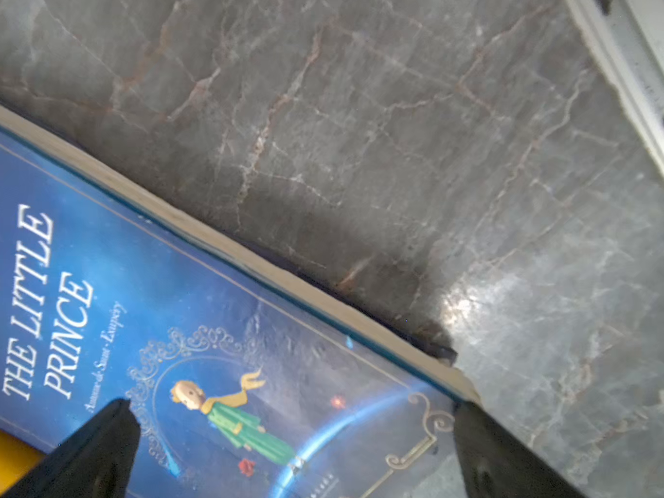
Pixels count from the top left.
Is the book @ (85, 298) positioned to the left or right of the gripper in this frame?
left
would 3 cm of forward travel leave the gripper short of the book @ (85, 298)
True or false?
True.
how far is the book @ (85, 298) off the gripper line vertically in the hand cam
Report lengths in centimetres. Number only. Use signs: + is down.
-0.9
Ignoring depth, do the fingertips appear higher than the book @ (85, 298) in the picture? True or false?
False.
